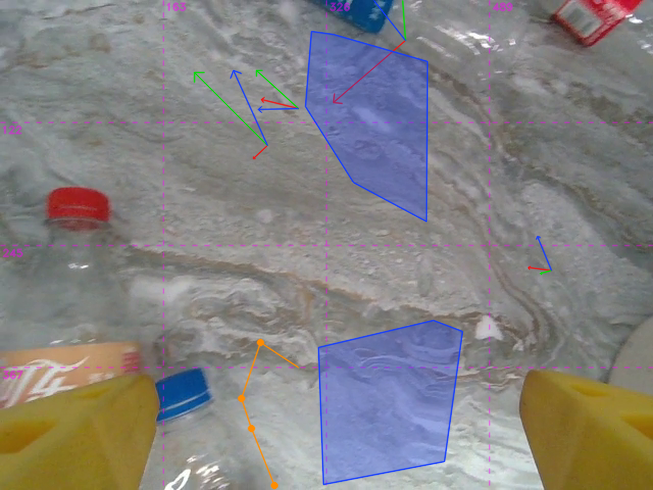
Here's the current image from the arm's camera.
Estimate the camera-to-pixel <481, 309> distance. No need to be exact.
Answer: ~12 in
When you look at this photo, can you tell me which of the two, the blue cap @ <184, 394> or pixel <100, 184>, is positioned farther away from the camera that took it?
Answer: pixel <100, 184>
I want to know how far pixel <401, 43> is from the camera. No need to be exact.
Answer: ~13 in
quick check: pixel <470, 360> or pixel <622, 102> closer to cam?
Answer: pixel <470, 360>
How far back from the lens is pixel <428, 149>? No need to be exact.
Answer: ~12 in
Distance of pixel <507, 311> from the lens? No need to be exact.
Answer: ~12 in
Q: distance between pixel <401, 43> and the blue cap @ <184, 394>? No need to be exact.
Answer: ~12 in
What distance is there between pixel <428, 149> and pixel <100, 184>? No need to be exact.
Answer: ~9 in
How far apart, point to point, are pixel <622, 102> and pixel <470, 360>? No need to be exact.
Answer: ~11 in
